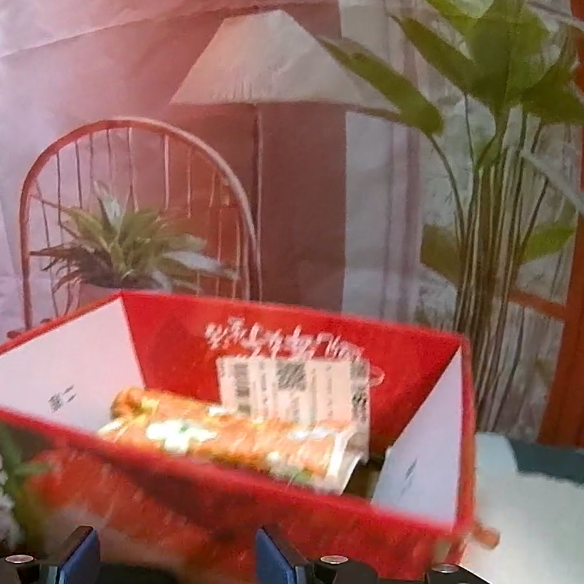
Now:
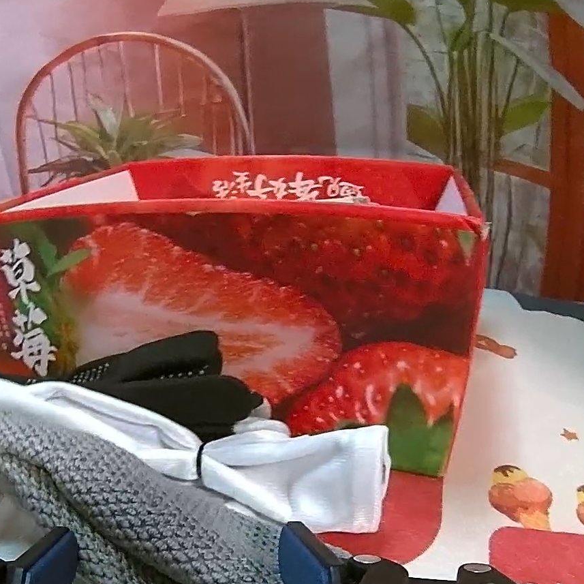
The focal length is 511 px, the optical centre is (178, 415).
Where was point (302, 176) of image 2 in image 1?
[300, 330]
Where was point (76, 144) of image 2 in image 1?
[79, 232]
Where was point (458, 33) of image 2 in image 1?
[486, 148]
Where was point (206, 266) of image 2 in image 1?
[168, 517]
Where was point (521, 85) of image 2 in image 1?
[547, 210]
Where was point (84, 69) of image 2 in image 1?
[91, 153]
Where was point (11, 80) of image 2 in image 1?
[17, 154]
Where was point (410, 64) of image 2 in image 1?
[432, 179]
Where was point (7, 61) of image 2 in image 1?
[15, 134]
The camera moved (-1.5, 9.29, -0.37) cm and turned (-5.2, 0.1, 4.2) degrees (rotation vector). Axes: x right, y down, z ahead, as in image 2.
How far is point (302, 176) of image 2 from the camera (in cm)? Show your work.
Same point in image 1: (300, 330)
Lens distortion: too large to triangulate
Depth: about 38.4 cm
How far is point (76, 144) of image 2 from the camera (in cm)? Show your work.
Same point in image 1: (79, 232)
Lens distortion: too large to triangulate
Depth: about 70.4 cm
